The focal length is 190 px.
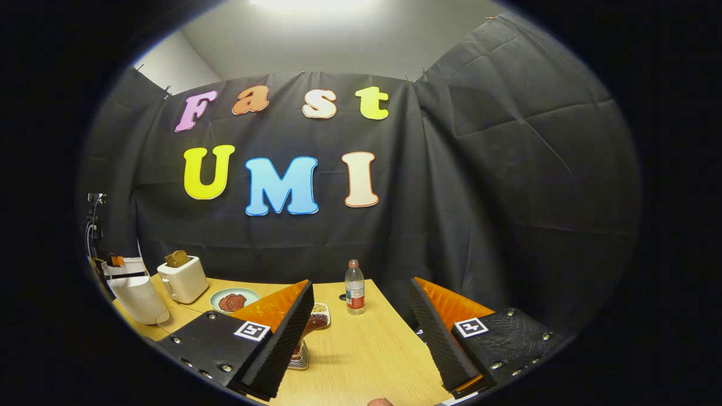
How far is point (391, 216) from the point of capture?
0.958 metres

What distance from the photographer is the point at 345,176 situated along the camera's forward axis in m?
0.910

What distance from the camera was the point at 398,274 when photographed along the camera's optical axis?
0.882m

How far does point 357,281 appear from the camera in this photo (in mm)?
530

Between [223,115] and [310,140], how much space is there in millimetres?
565

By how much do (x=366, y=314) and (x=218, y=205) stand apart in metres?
0.838

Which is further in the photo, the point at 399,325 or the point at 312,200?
the point at 312,200

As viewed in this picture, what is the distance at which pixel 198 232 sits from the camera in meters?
0.689

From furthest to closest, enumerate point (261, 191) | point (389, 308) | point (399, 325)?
point (261, 191) > point (389, 308) > point (399, 325)

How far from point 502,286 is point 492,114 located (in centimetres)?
72.9

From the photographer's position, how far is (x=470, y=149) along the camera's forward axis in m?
0.660

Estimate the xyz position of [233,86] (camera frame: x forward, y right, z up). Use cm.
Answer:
(73.5, -77.5, 80.7)

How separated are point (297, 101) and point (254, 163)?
1.462 ft

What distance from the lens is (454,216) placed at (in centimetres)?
72.4

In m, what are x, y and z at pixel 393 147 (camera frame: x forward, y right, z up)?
(0.961, 0.172, 0.336)

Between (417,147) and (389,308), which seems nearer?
(389,308)

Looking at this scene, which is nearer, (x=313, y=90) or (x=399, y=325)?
(x=399, y=325)

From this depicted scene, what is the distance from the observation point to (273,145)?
0.821 metres

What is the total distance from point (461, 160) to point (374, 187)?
44.6 centimetres

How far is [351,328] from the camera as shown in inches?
17.45

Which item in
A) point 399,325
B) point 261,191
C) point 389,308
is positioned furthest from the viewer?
point 261,191

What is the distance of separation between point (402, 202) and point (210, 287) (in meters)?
1.042

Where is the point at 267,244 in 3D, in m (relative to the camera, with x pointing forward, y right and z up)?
(0.796, -0.436, -0.219)
